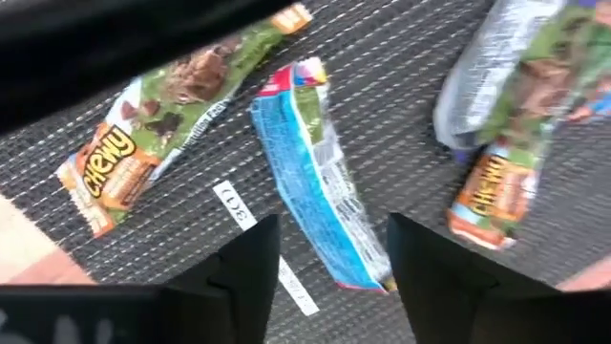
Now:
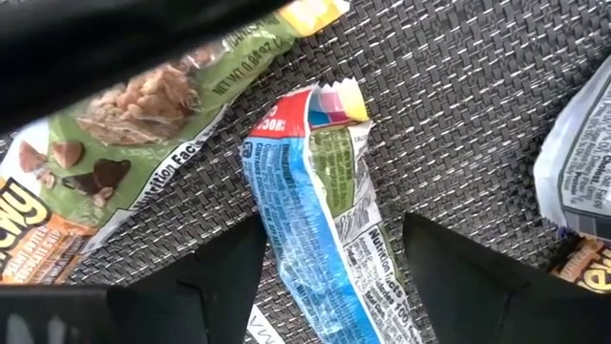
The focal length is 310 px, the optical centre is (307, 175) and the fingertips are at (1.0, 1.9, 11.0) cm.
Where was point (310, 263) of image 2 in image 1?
[298, 179]
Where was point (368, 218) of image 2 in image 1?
[333, 153]
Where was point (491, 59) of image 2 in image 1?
[402, 47]
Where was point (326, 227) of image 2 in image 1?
[308, 151]
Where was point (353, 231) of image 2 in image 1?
[325, 160]
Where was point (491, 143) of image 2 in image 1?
[409, 102]
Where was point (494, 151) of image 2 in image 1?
[412, 107]
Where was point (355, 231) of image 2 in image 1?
[326, 161]
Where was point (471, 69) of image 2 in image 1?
[390, 54]
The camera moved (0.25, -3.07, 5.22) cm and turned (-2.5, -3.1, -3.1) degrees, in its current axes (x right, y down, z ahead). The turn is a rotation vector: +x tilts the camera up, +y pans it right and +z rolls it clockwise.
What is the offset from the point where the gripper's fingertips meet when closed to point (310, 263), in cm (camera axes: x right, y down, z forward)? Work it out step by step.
Same point in image 1: (298, 179)
Lens distortion: small
Corrected for the turn = (298, 179) rotated by (2.5, 3.1, 3.1) degrees = (315, 165)
Shift in y = 165 - 263 = -98 px
Pixels from centre = 165 - 175 = -10 px
Depth = (focal length * move down - pixels from centre * move ahead) / shift = (310 * (-3.07) - (-10) * 5.22) / (-98) = (-951.7 - (-52.2)) / (-98) = -899.5 / (-98) = 9.2 cm
Right of the camera = (x - centre x) * depth / focal length = (310 - 307) * 9.2 / 310 = 0.1 cm
Down from the camera = (y - centre y) * depth / focal length = (263 - 175) * 9.2 / 310 = 2.6 cm
Offset = (right, down, depth) - fingertips = (0.1, 2.6, 9.2) - (1.0, 1.9, 11.0) = (-0.9, 0.7, -1.8) cm
Between the fingers? yes
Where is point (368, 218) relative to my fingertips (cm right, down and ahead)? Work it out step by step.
Same point in image 1: (333, 153)
Lens distortion: small
Corrected for the turn = (333, 153) rotated by (2.5, 3.1, 3.1) degrees = (352, 141)
Shift in y = 141 - 218 = -77 px
Pixels from centre = 141 - 175 = -34 px
Depth = (focal length * move down - pixels from centre * move ahead) / shift = (310 * (-3.07) - (-34) * 5.22) / (-77) = (-951.7 - (-177.48)) / (-77) = -774.22 / (-77) = 10.1 cm
Right of the camera = (x - centre x) * depth / focal length = (368 - 307) * 10.1 / 310 = 2.0 cm
Down from the camera = (y - centre y) * depth / focal length = (218 - 175) * 10.1 / 310 = 1.4 cm
Offset = (right, down, depth) - fingertips = (2.0, 1.4, 10.1) - (1.0, 1.9, 11.0) = (1.0, -0.5, -0.9) cm
Between the fingers? yes
